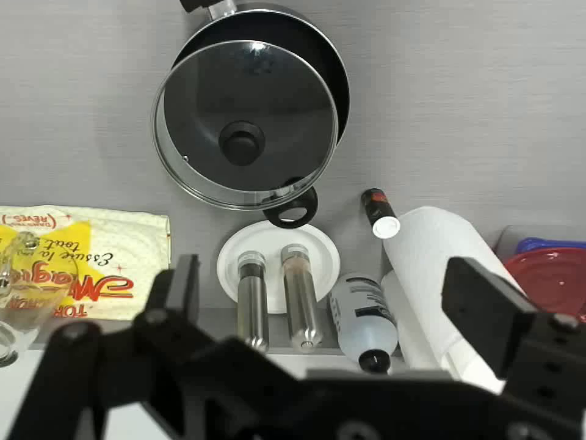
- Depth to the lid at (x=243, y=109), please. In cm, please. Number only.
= 56.6
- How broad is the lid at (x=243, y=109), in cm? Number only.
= 24.2
